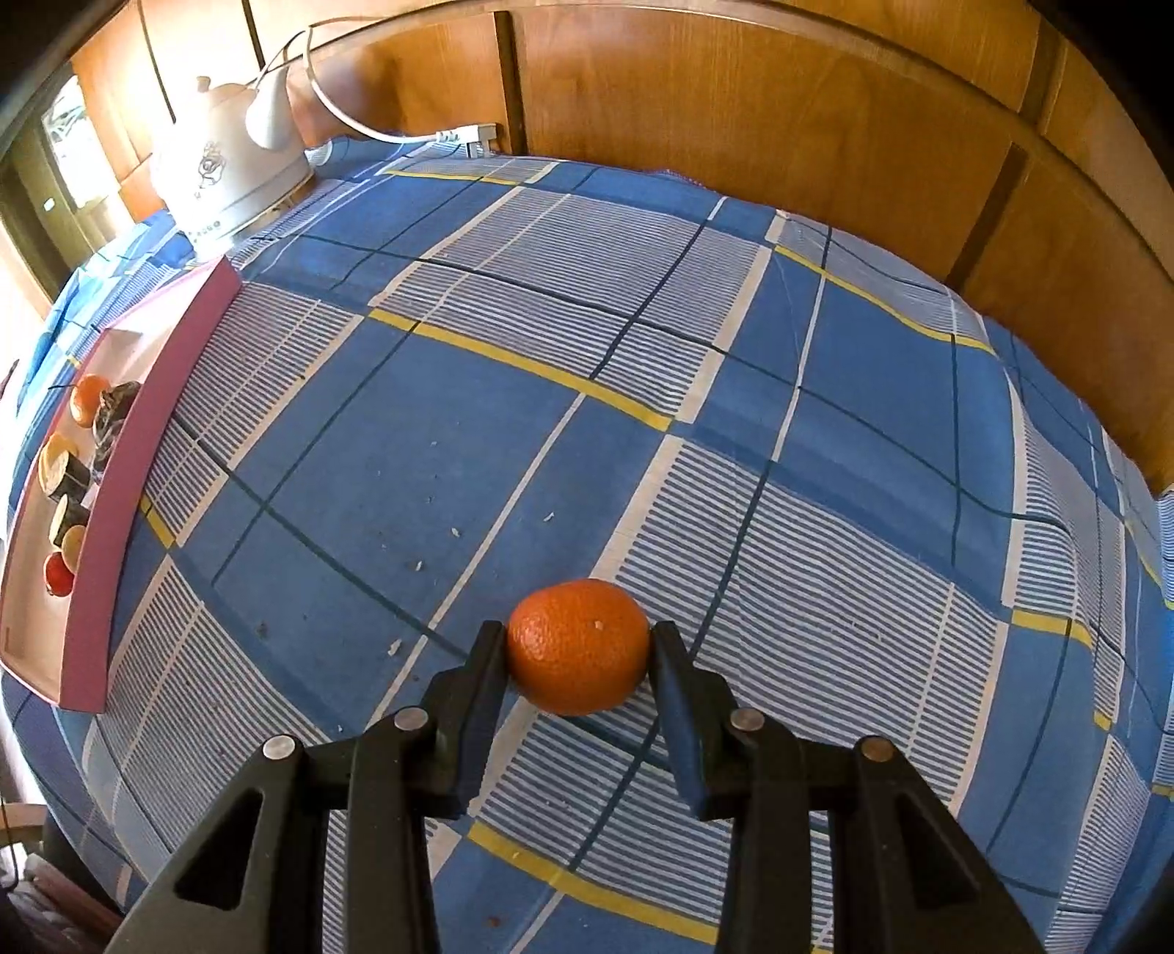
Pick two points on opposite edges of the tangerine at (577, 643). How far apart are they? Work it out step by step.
True size ≈ 3.4 cm
Endpoints: (565, 582), (592, 711)
Size in the image = √((592 − 565)² + (711 − 582)²) = 132 px
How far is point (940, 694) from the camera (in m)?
0.117
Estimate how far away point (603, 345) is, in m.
0.184
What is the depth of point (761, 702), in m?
0.123
